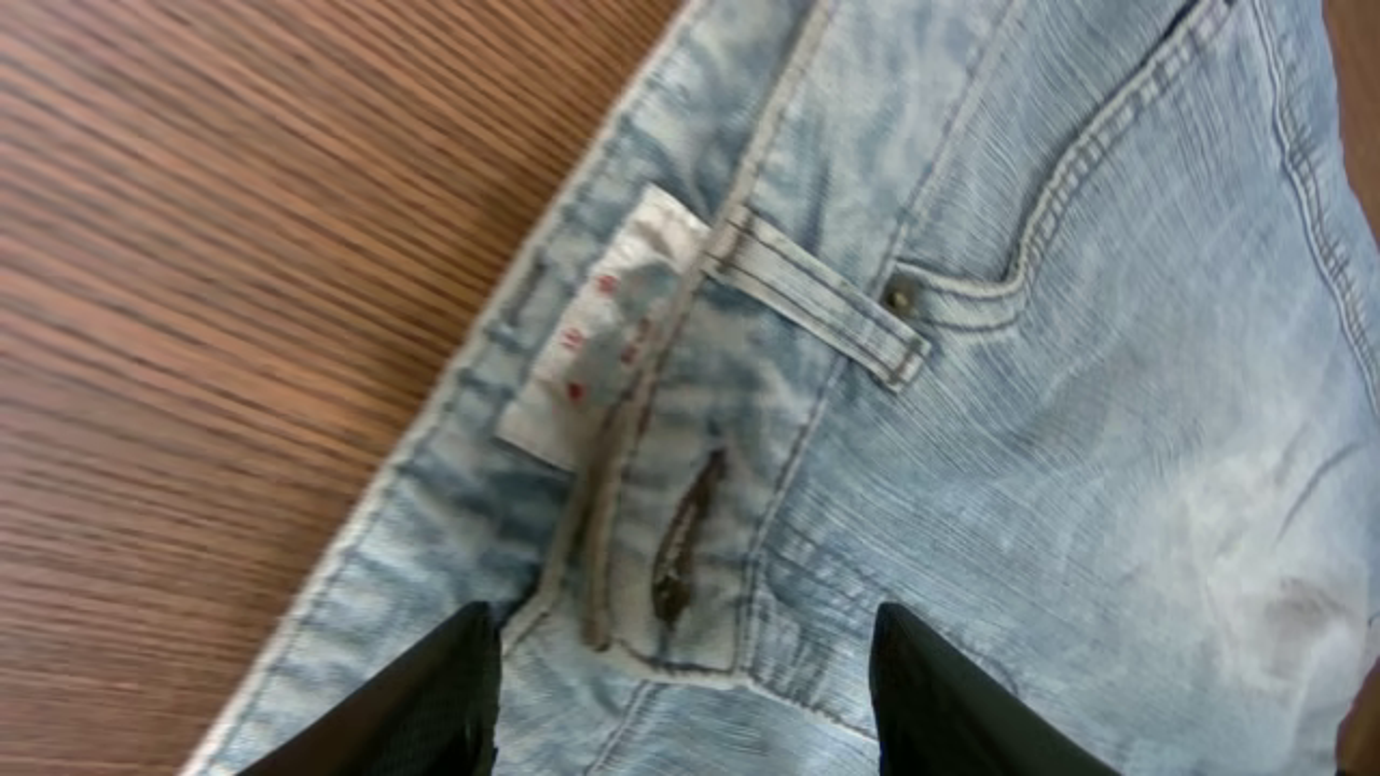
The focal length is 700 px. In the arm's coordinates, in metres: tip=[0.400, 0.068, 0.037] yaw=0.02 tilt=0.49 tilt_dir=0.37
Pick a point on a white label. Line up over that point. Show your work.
White label: pixel (572, 389)
Going straight down, the gripper lands at: (578, 499)
Gap right in the picture ≈ -0.001 m
Gap up in the picture ≈ 0.022 m
Picture right, in the arm's axes = (cos(yaw), sin(yaw)) = (cos(0.02), sin(0.02)) = (1.000, 0.020)
Picture up, in the arm's axes = (-sin(yaw), cos(yaw)) = (-0.020, 1.000)
Move = gap right × picture right + gap up × picture up = -0.001 × (1.000, 0.020) + 0.022 × (-0.020, 1.000) = (-0.001, 0.022) m
New position = tip + move = (0.400, 0.068) + (-0.001, 0.022) = (0.399, 0.090) m
Distance to move = √((-0.001)² + 0.022²) = 0.022 m
Lined up to begin with (within 0.02 m)? 0.022 ≥ 0.02, so no
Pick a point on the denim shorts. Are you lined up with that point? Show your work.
Denim shorts: pixel (917, 348)
Going straight down, the gripper lands at: (578, 499)
Gap right in the picture ≈ 0.079 m
Gap up in the picture ≈ 0.023 m
Picture right, in the arm's axes = (cos(yaw), sin(yaw)) = (cos(0.02), sin(0.02)) = (1.000, 0.020)
Picture up, in the arm's axes = (-sin(yaw), cos(yaw)) = (-0.020, 1.000)
Move = gap right × picture right + gap up × picture up = 0.079 × (1.000, 0.020) + 0.023 × (-0.020, 1.000) = (0.079, 0.025) m
New position = tip + move = (0.400, 0.068) + (0.079, 0.025) = (0.479, 0.093) m
Distance to move = √(0.079² + 0.025²) = 0.083 m
Lined up (within 0.02 m)? 0.083 ≥ 0.02, so no
